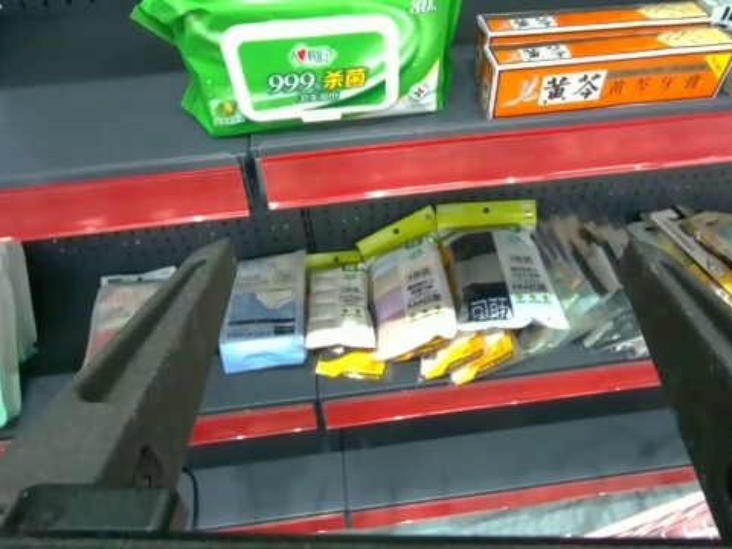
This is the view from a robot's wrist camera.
teleop here, will the white pack at (339,319) fit between the pads at 20 centimeters open?
1: Yes
2: No
1: Yes
how far away is the green wipes pack at (295,61) from the camera in this shot
1: 63.1 centimeters
2: 17.5 centimeters
3: 9.2 centimeters
4: 33.2 centimeters
4: 33.2 centimeters
